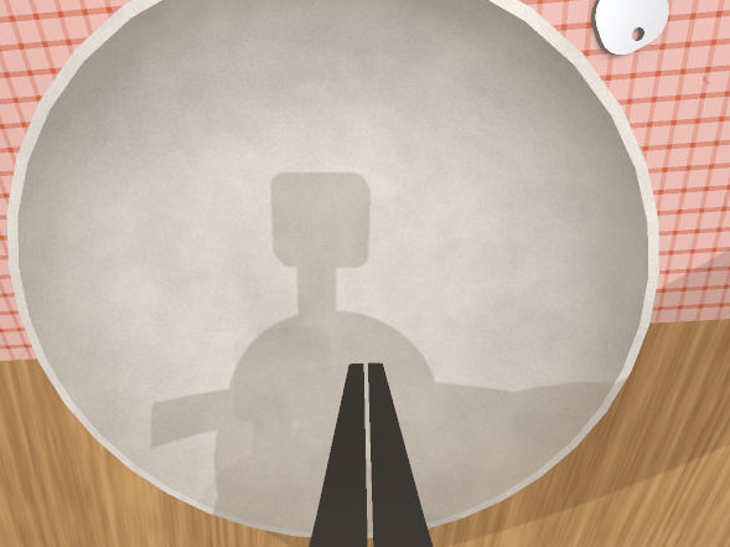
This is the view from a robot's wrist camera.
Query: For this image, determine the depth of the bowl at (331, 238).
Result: The depth is 18.1cm.
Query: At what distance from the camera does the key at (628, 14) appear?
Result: The depth is 15.2cm.
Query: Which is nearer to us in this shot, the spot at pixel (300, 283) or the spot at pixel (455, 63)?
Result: The spot at pixel (455, 63).
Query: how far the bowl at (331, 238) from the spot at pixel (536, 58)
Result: Roughly 9.2cm in a straight line.
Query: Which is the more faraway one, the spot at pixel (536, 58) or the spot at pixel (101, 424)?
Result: The spot at pixel (101, 424), it's more distant.
